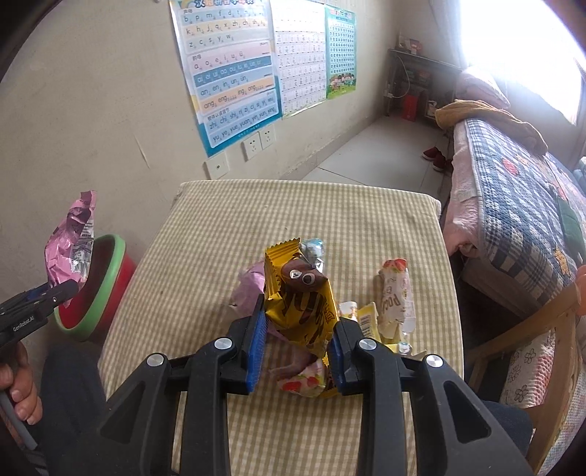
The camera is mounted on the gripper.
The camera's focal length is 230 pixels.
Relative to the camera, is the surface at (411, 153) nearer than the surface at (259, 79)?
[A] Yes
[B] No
B
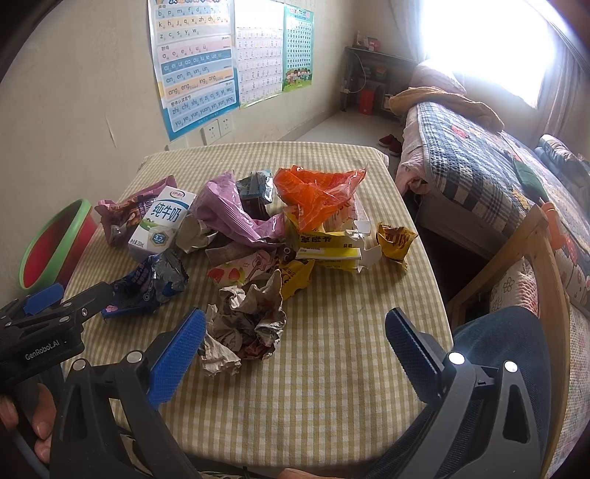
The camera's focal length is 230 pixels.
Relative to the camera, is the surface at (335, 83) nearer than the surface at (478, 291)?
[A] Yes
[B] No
B
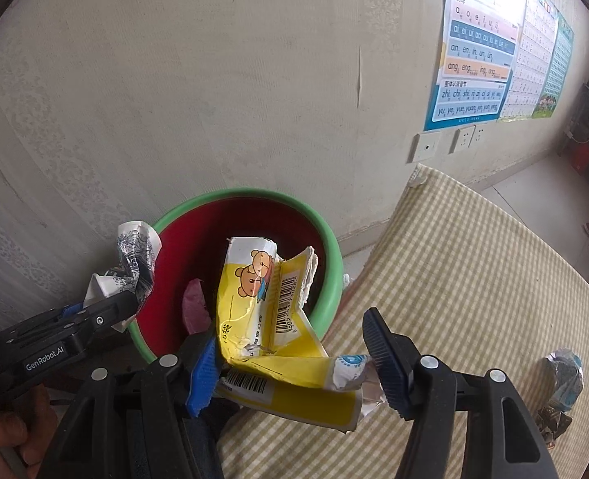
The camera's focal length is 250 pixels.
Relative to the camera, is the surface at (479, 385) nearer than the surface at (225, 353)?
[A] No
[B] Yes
B
